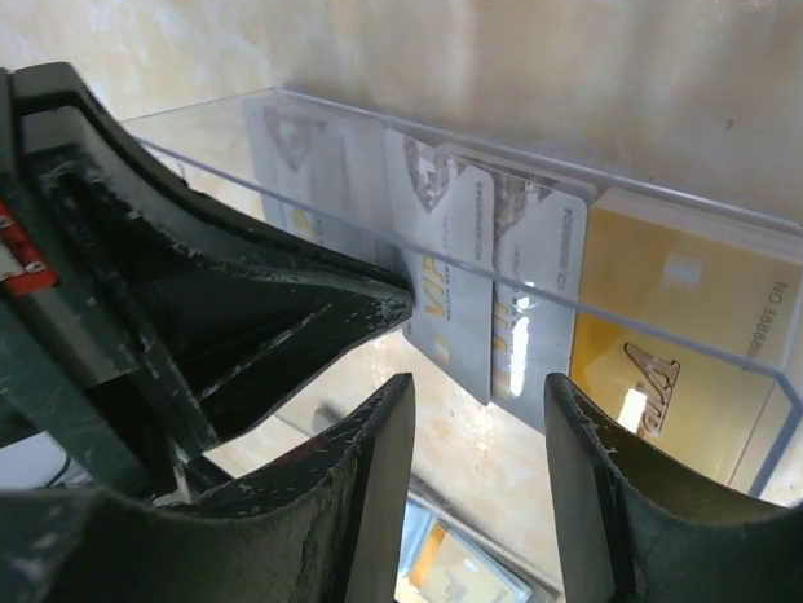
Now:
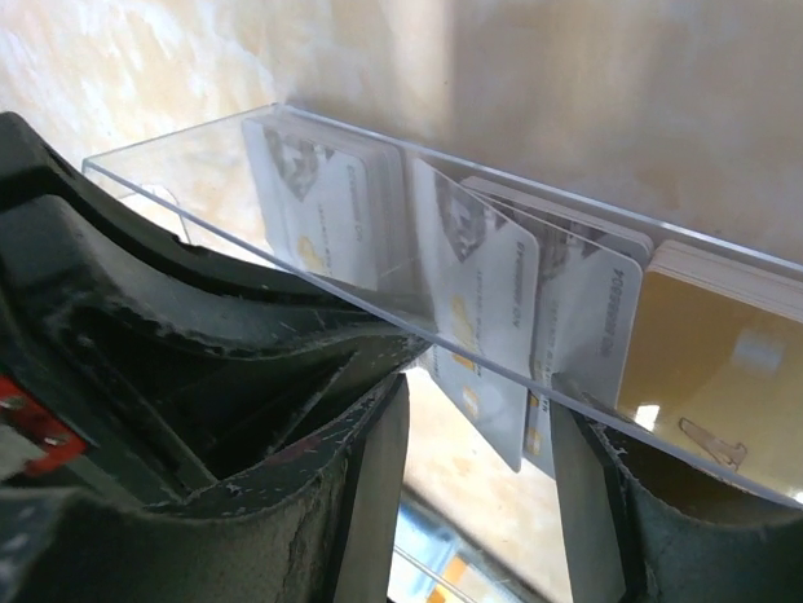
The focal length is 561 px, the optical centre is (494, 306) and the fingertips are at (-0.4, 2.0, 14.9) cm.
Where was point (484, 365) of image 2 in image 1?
[452, 308]
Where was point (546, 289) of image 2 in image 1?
[508, 234]
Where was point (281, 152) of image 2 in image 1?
[278, 127]
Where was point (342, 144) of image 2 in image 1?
[332, 118]
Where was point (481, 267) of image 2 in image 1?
[446, 214]
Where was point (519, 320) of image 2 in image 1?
[480, 255]
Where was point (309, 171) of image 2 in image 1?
[303, 143]
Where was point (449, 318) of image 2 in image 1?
[420, 272]
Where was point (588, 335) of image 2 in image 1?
[545, 272]
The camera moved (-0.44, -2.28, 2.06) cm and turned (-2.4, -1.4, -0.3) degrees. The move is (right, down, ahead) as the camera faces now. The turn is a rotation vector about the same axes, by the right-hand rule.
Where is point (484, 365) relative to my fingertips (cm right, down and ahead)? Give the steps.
In image 1: (452, 308)
Lens distortion: small
Corrected for the turn = (452, 308) rotated by (2.4, 1.4, 0.3) degrees = (466, 284)
Disparity in y = 284 - 365 = -81 px
Pixels from centre = 284 - 306 = -22 px
Depth = (focal length * move down - pixels from centre * move ahead) / disparity = (561 * (-2.28) - (-22) * 2.06) / (-81) = (-1279.08 - (-45.32)) / (-81) = -1233.76 / (-81) = 15.2 cm
Right of the camera = (x - centre x) * depth / focal length = (484 - 494) * 15.2 / 561 = -0.3 cm
Down from the camera = (y - centre y) * depth / focal length = (365 - 306) * 15.2 / 561 = 1.6 cm
From the fingertips = (right, down, depth) - fingertips = (-0.3, 1.6, 15.2) - (-0.4, 2.0, 14.9) = (0.1, -0.4, 0.3) cm
Would closing now pinch that exact spot? maybe
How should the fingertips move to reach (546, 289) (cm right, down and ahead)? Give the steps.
In image 1: (508, 234)
Lens distortion: small
Corrected for the turn = (508, 234) rotated by (2.4, 1.4, 0.3) degrees = (522, 210)
Disparity in y = 210 - 289 = -79 px
Pixels from centre = 210 - 306 = -96 px
Depth = (focal length * move down - pixels from centre * move ahead) / disparity = (561 * (-2.28) - (-96) * 2.06) / (-79) = (-1279.08 - (-197.76)) / (-79) = -1081.32 / (-79) = 13.7 cm
Right of the camera = (x - centre x) * depth / focal length = (546 - 494) * 13.7 / 561 = 1.3 cm
Down from the camera = (y - centre y) * depth / focal length = (289 - 306) * 13.7 / 561 = -0.4 cm
From the fingertips = (right, down, depth) - fingertips = (1.3, -0.4, 13.7) - (-0.4, 2.0, 14.9) = (1.7, -2.4, -1.2) cm
Would closing now pinch that exact spot? no
